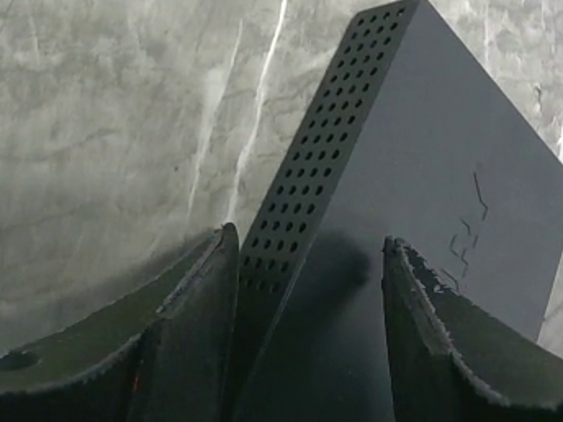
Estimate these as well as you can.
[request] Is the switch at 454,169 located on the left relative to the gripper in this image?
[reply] No
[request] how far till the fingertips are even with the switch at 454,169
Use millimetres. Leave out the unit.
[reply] 31
